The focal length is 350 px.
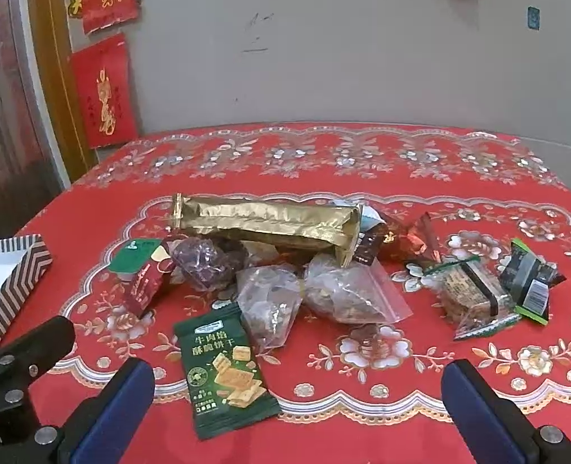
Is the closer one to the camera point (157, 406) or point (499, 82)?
point (157, 406)

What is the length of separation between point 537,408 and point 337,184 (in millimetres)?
337

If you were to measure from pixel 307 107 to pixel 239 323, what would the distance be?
0.536m

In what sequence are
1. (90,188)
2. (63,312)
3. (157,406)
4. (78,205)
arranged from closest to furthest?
1. (157,406)
2. (63,312)
3. (78,205)
4. (90,188)

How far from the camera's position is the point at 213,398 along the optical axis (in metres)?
0.192

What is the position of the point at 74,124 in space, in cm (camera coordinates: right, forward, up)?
(-52.1, 71.4, 27.7)

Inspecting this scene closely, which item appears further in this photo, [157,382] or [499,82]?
[499,82]

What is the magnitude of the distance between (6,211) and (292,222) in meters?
0.695

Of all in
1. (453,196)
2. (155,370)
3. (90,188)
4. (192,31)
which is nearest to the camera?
(155,370)

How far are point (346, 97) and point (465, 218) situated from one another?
393 millimetres

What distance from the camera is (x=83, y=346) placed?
240 mm

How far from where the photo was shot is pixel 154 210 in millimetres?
418

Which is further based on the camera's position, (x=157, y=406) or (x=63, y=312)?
(x=63, y=312)

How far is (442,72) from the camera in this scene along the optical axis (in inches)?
22.65

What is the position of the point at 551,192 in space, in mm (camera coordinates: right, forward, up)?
(381, 390, 66)

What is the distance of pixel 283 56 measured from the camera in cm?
61.9

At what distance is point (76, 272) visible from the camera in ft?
1.064

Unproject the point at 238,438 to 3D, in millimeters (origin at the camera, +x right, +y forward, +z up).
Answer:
(-29, 176, -121)

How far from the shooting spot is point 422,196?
39.6 centimetres

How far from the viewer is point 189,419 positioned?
188mm

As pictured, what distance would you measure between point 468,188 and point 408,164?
0.099 m

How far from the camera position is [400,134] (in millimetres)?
586

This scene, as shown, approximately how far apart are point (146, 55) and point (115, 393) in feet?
2.485
